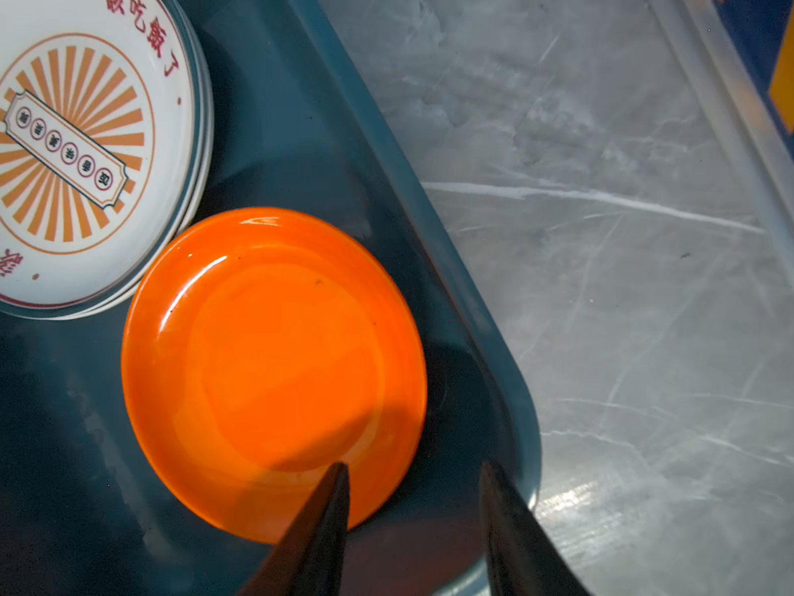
Before grasping the sunburst plate at pixel (66, 139), should you move the gripper right? Yes or no?
no
wrist cam: the sunburst plate at pixel (66, 139) above or below the jaws' center line, how far
Answer in meters.
0.075m up
